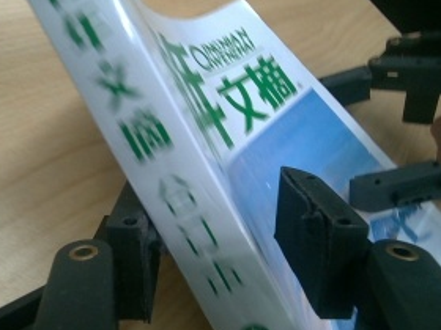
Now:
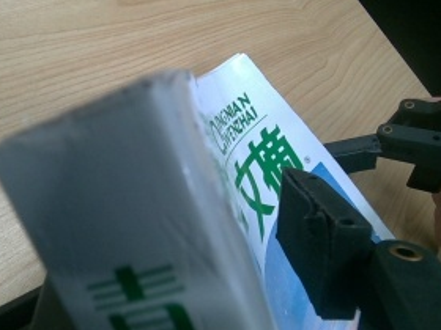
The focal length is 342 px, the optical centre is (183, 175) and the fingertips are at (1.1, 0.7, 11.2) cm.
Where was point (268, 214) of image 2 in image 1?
[259, 119]
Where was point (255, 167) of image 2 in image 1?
[250, 83]
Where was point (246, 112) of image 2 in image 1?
[243, 42]
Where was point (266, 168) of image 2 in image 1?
[262, 86]
